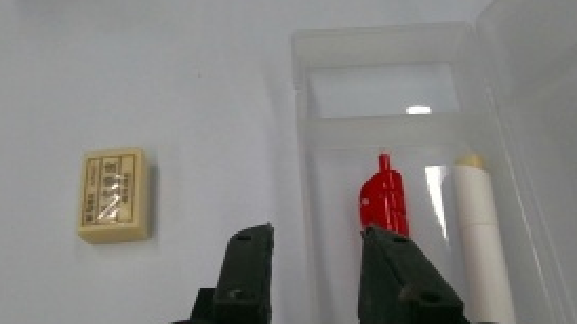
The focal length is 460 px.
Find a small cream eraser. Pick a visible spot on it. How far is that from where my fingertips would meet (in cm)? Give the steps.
Where the fingertips would meet: pixel (307, 255), depth ≈ 11.2 cm
Small cream eraser: pixel (114, 198), depth ≈ 16.2 cm
Forward = object depth - fingertip depth = 16.2 - 11.2 = 5.0 cm
Right of the fingertips ≈ -6.4 cm
Down from the fingertips ≈ -1.7 cm
Distance = √(forward² + right² + down²) = √(5.0² + (-6.4)² + (-1.7)²) = 8.3 cm
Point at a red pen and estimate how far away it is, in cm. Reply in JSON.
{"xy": [382, 196], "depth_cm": 16.0}
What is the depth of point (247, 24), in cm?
20.8
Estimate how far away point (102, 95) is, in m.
0.20
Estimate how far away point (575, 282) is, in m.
0.16
